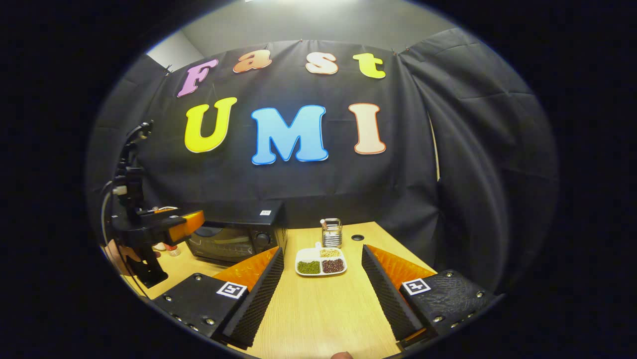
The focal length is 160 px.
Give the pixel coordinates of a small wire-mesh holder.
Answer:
(331, 232)

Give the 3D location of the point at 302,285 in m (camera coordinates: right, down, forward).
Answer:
(-0.045, 0.305, 0.337)

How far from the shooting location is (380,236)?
0.61 meters

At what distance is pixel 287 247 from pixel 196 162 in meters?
0.66

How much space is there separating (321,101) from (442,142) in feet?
2.21

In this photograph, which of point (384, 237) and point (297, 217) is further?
point (297, 217)

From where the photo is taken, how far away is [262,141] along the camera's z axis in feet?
2.18

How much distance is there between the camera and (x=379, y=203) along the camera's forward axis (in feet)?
2.50

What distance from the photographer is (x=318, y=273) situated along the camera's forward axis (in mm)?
376

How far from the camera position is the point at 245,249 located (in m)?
0.37

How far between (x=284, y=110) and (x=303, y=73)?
11.46 inches

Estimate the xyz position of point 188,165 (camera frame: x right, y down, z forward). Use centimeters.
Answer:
(-69.4, -10.4, 62.8)

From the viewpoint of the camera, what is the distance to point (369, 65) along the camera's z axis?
700mm

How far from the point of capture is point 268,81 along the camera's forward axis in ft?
2.10

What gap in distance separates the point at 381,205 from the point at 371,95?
661 mm

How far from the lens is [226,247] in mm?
367
